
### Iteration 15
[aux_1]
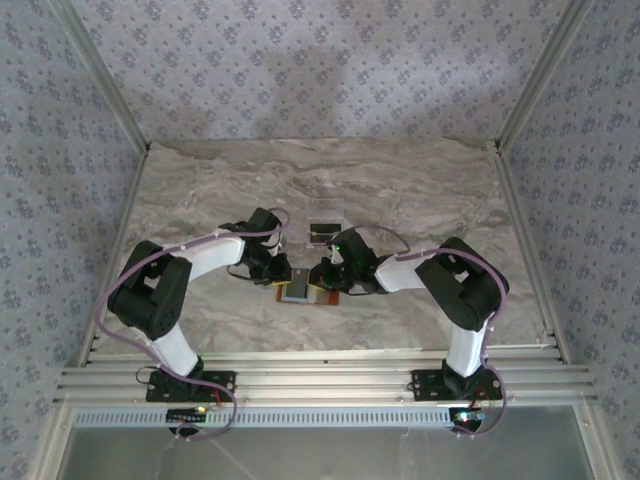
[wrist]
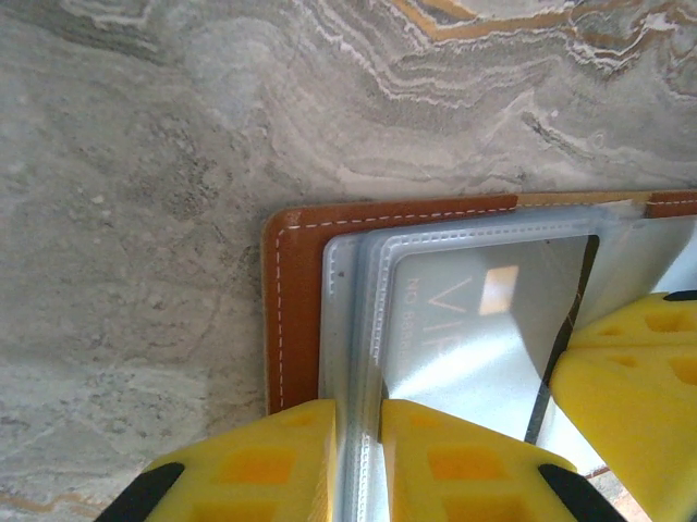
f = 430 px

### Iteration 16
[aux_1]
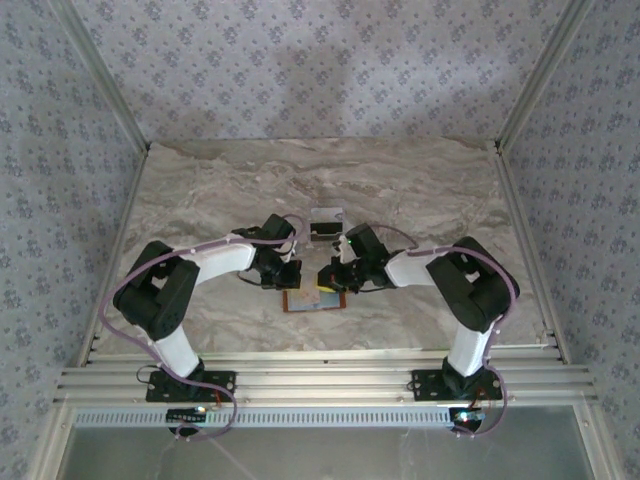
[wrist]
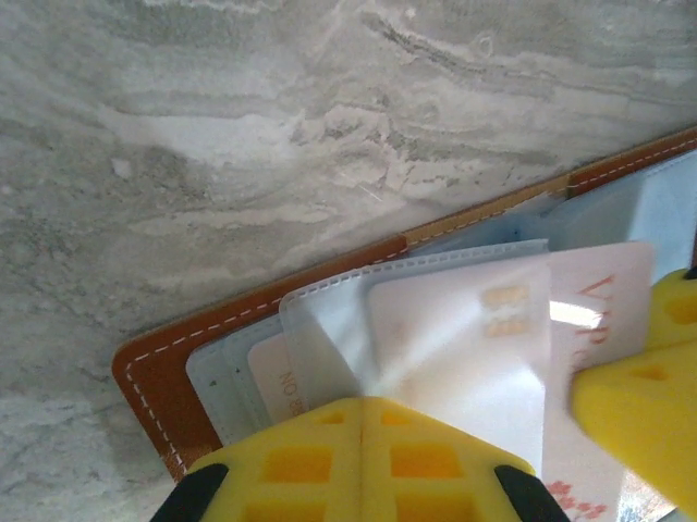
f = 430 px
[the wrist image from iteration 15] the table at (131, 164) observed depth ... 0.066 m
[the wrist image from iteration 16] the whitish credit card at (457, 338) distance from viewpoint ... 0.087 m
